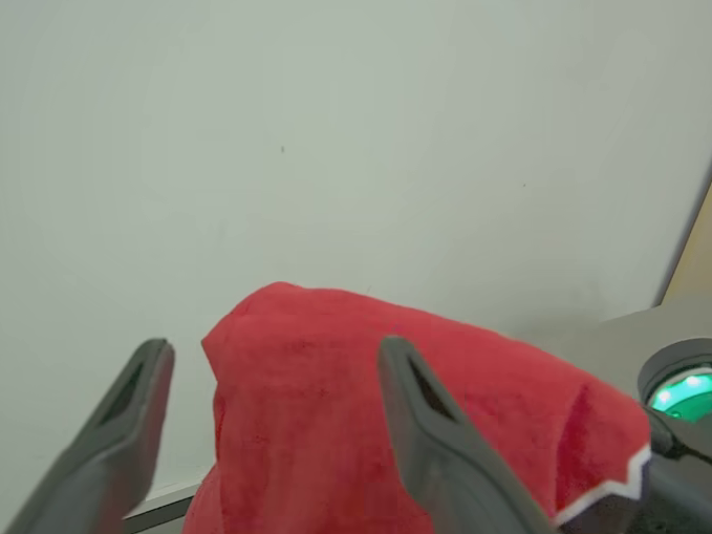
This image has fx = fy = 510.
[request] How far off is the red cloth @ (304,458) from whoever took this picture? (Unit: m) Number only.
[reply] 0.138
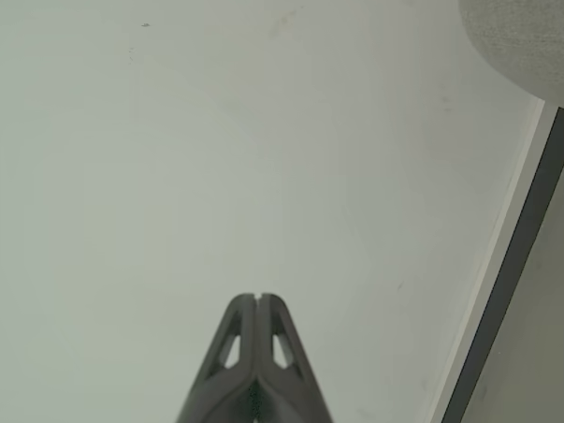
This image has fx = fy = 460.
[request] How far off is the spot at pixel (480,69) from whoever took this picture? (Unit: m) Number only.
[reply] 0.642
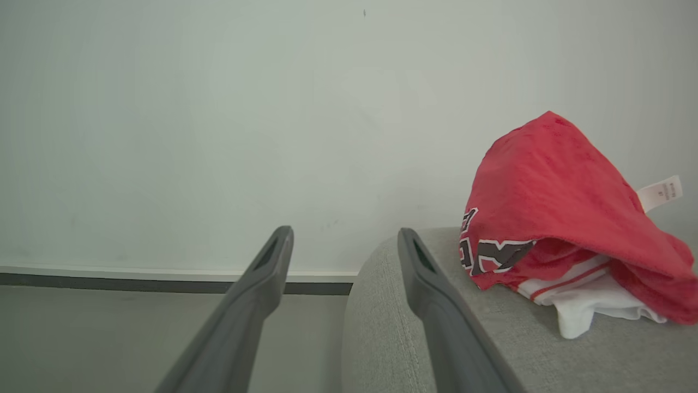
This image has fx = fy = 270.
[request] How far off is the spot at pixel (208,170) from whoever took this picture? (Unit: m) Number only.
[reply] 0.525
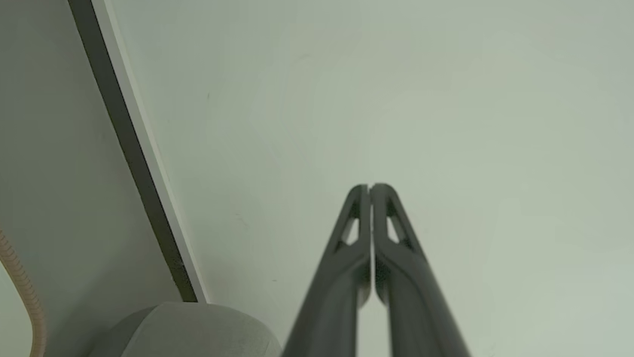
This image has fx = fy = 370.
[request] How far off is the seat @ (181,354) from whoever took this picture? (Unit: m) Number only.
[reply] 0.627
